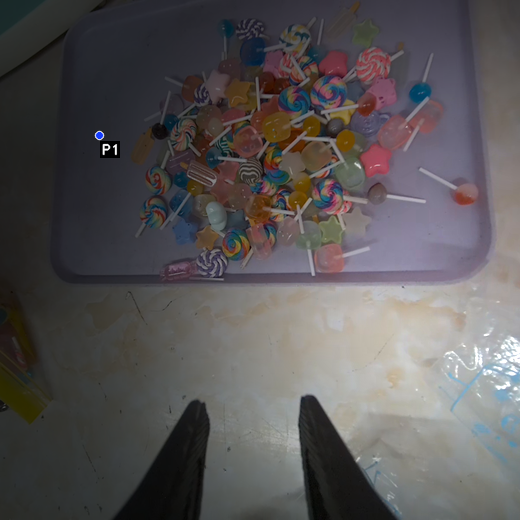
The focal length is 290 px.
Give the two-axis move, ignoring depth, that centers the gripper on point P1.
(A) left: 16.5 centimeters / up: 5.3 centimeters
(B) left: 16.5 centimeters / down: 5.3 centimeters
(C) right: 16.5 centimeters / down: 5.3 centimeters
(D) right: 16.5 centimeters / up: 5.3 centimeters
(A)
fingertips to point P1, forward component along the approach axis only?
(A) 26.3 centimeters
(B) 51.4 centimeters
(A)
